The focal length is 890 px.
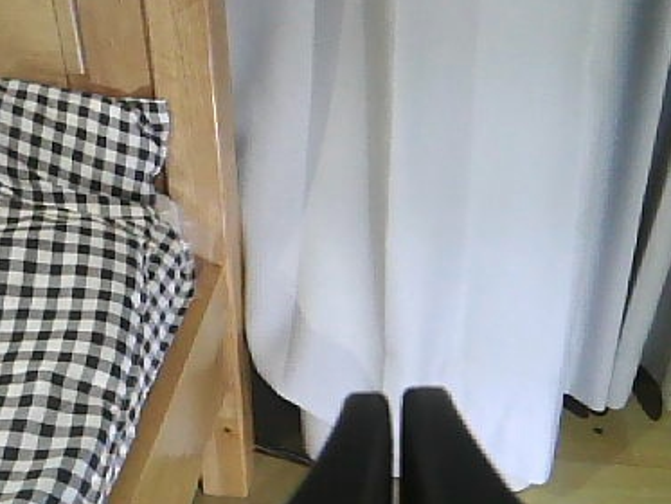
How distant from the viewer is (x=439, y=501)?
0.089 meters

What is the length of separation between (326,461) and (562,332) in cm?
102.4

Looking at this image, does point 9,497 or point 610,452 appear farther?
point 610,452

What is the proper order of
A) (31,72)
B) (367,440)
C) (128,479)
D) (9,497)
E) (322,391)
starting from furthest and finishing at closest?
(322,391) > (31,72) > (128,479) > (9,497) > (367,440)

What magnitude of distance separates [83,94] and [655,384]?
3.191ft

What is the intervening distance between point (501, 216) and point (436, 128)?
0.461 feet

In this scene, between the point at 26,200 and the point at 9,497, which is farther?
the point at 26,200

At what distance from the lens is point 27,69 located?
2.979 feet

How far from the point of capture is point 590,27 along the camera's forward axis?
902mm

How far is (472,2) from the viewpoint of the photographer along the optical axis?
0.911 m

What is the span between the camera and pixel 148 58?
0.885 m

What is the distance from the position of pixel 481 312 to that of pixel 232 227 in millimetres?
317

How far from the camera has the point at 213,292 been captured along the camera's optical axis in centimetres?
97.5

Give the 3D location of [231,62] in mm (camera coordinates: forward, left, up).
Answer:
(975, 113, 206)

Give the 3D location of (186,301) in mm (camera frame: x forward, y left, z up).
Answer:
(904, 148, -49)

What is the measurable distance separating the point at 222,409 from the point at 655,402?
692mm

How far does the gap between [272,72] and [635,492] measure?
0.783 metres

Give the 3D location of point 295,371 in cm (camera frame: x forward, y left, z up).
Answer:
(108.6, 4.7, -14.4)

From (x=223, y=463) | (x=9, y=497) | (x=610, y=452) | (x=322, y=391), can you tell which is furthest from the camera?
(x=610, y=452)

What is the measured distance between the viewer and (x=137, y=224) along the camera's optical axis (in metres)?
0.865

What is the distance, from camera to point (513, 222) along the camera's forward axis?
1022 mm

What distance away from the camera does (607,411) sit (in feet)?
4.553

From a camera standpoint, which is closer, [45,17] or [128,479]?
[128,479]
